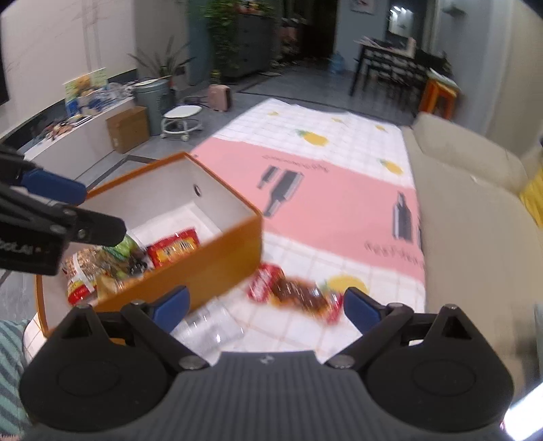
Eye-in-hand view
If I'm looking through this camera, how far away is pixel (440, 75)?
1.81m.
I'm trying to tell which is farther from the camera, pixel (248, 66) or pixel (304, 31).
Pixel (304, 31) is further away.
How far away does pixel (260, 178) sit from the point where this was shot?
Estimated at 0.56m.
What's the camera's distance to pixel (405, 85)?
The depth is 2.85m.
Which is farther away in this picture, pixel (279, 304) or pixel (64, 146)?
Pixel (64, 146), by depth.
